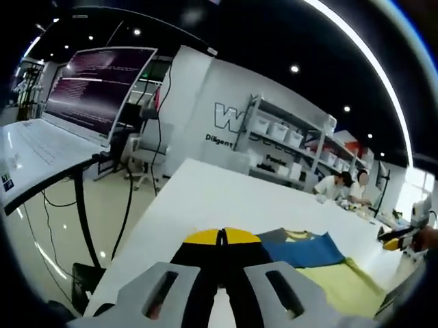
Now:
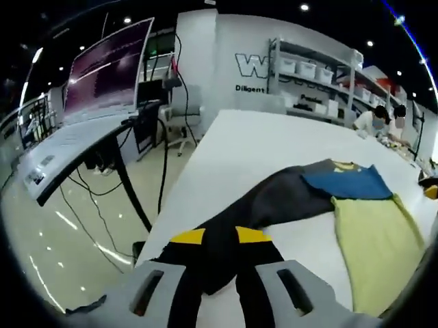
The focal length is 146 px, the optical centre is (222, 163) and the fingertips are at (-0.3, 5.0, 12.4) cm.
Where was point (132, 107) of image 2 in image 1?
[106, 141]
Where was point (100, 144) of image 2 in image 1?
[68, 170]
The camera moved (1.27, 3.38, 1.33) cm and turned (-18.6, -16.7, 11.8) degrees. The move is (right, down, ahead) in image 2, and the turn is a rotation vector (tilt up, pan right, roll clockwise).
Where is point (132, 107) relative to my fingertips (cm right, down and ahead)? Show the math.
In image 1: (106, 141)
Lens distortion: too large to triangulate
Depth by eye ≈ 22.6 cm
Right of the camera ≈ -17.3 cm
Down from the camera ≈ -10.9 cm
From the fingertips = (right, down, depth) - fingertips = (-17.3, -10.9, 22.6) - (-0.3, 5.0, 12.4) = (-17.0, -15.9, 10.2) cm
Between the fingers? no
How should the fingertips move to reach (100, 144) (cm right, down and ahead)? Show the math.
In image 1: (68, 170)
Lens distortion: too large to triangulate
Depth by eye ≈ 15.2 cm
Right of the camera ≈ -17.5 cm
Down from the camera ≈ -2.8 cm
From the fingertips = (right, down, depth) - fingertips = (-17.5, -2.8, 15.2) - (-0.3, 5.0, 12.4) = (-17.2, -7.8, 2.8) cm
Between the fingers? no
